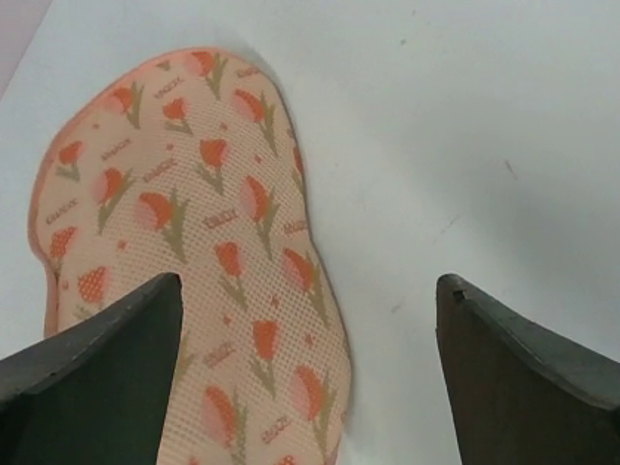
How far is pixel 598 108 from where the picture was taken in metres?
0.306

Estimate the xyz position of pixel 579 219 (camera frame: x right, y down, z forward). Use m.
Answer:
(0.144, -0.007, 0.306)

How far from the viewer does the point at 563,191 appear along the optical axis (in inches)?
12.29

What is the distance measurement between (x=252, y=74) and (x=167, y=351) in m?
0.313

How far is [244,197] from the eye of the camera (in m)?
0.370

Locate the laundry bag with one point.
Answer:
(203, 203)

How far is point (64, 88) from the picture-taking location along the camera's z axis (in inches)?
24.37

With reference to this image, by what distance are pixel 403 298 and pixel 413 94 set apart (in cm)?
13.3

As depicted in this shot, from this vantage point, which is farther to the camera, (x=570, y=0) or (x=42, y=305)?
(x=42, y=305)

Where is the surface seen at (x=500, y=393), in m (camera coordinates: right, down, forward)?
(0.033, 0.027, 0.098)

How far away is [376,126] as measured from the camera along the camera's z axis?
1.274 feet

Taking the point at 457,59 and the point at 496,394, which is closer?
the point at 496,394

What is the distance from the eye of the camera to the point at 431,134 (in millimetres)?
364

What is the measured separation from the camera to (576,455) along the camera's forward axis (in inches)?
2.79

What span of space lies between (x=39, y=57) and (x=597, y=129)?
57.8cm

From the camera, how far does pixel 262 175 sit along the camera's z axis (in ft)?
1.247

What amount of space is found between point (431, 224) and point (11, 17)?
50.8 cm
